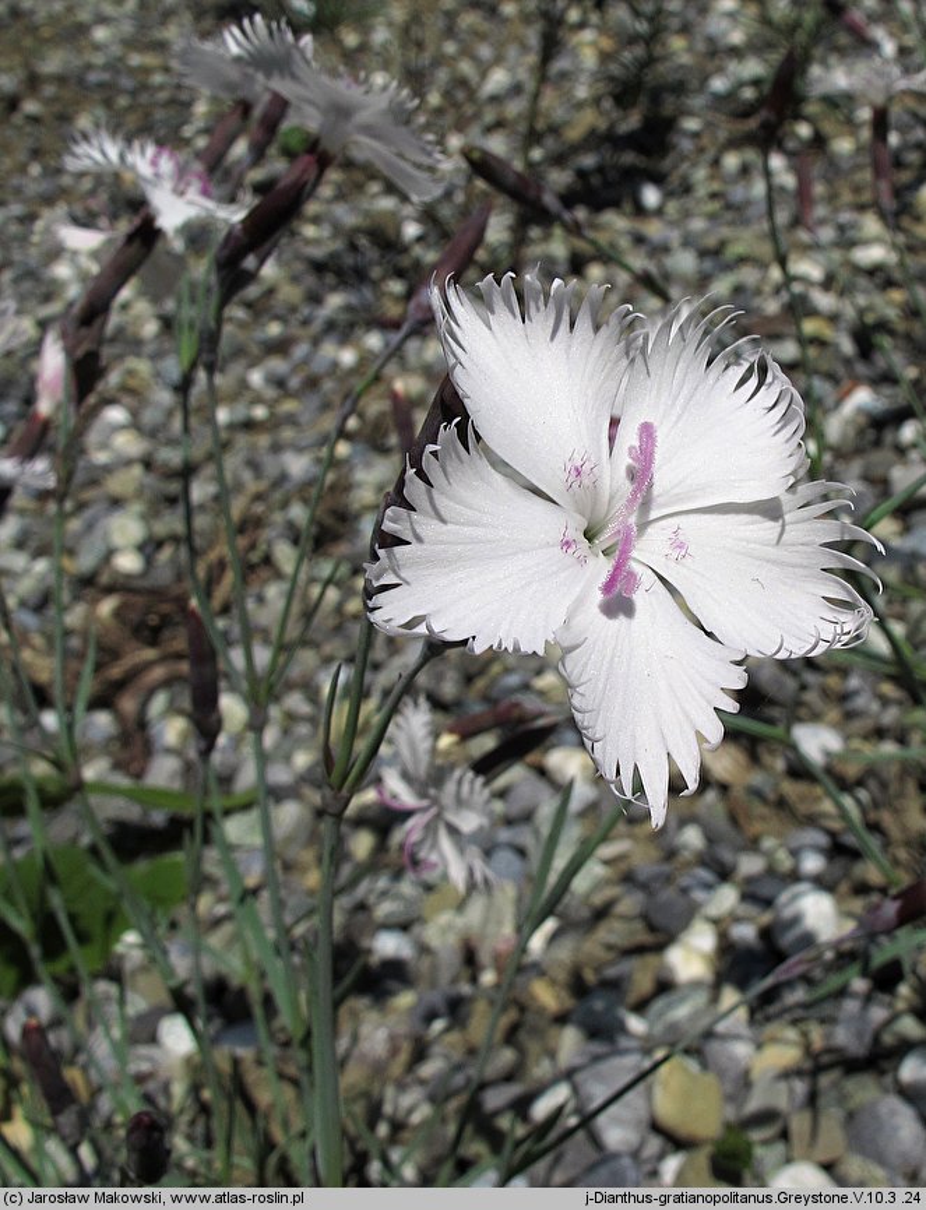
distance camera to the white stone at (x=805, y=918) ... 16.1 cm
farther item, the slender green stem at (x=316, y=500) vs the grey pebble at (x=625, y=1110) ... The grey pebble
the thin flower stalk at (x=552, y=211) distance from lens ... 14.5 cm
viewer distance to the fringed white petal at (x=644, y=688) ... 10.2 cm
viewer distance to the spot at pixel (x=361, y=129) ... 13.0 cm
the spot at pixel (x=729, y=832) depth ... 17.4 cm
